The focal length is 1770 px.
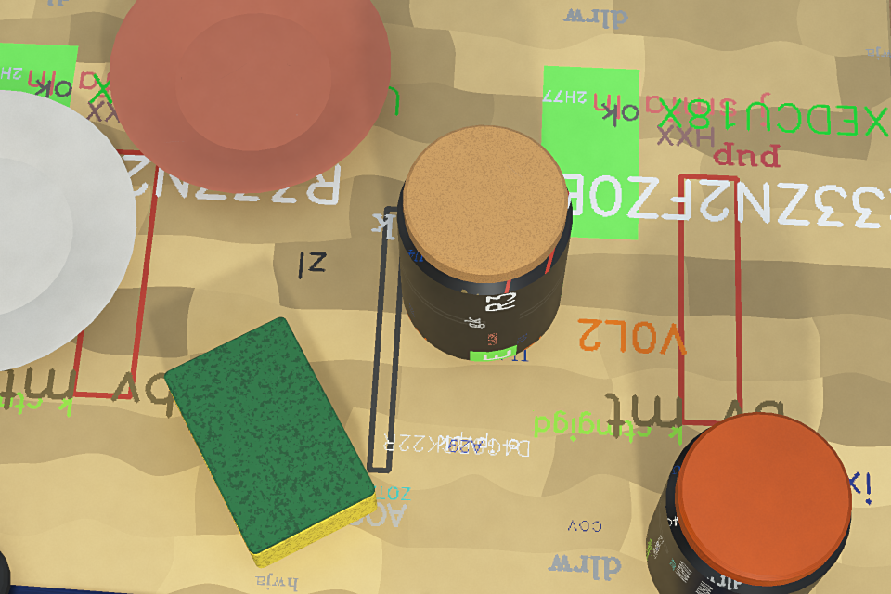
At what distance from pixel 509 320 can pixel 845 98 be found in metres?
0.27

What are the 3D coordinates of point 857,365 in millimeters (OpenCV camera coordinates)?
(226, 38, 971)

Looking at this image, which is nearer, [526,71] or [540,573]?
[540,573]

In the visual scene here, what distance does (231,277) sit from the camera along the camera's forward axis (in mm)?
992

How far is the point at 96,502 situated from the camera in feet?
3.10

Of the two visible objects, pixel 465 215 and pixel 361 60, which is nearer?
pixel 465 215

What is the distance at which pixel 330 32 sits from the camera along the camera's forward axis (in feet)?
3.42

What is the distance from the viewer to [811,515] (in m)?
0.82

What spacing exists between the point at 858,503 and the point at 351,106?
360 millimetres

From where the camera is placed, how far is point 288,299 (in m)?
0.99

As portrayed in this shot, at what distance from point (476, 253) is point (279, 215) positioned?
0.597 feet

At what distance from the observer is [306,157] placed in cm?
100.4

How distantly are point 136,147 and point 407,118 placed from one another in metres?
0.16

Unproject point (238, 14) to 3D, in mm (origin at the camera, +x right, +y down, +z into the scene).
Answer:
(-123, -168, 1050)

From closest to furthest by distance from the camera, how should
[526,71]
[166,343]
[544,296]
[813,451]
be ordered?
[813,451], [544,296], [166,343], [526,71]

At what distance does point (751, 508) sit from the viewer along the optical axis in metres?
0.82

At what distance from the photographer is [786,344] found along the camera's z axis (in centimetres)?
97.6
